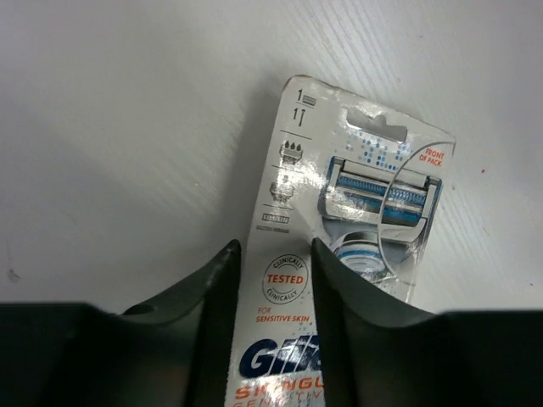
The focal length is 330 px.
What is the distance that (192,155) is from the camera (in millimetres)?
141

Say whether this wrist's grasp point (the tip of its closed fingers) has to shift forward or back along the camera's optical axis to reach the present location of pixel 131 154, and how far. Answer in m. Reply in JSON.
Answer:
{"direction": "back", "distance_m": 0.019}

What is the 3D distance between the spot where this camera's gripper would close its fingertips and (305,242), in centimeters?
1.5

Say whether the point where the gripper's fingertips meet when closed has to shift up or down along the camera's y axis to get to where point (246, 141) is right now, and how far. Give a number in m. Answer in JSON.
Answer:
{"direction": "up", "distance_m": 0.047}

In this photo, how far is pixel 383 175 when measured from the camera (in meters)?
0.16

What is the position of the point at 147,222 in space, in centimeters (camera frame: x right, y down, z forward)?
(-5.4, 0.7, 13.9)

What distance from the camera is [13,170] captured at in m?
0.12

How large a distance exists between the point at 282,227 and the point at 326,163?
3.4cm

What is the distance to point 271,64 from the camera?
14.6 centimetres

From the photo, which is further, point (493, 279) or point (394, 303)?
point (493, 279)

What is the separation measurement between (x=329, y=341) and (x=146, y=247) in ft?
0.28

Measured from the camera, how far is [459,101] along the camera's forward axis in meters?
0.20

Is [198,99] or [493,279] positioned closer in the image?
[198,99]

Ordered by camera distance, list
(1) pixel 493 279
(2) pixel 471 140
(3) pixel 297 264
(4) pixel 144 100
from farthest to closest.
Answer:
(1) pixel 493 279, (2) pixel 471 140, (3) pixel 297 264, (4) pixel 144 100

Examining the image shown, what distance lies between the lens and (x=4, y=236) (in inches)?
4.69

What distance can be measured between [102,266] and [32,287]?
0.03 metres

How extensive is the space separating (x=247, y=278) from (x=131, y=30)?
0.354ft

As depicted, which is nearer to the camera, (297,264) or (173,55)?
(173,55)

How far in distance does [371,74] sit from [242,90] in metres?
0.07

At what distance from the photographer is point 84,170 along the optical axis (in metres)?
0.12

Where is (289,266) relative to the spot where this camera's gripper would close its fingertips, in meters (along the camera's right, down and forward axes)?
(0.008, 0.009, 0.002)

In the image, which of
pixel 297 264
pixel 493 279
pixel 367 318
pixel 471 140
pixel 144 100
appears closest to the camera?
pixel 367 318

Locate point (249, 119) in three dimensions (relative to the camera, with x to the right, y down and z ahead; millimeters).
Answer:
(-12, -38, 148)

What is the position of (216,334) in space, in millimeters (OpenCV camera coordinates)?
(-16, 36, 92)

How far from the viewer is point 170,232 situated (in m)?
0.14

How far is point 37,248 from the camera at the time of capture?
0.407 feet

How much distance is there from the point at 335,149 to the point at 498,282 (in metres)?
0.21
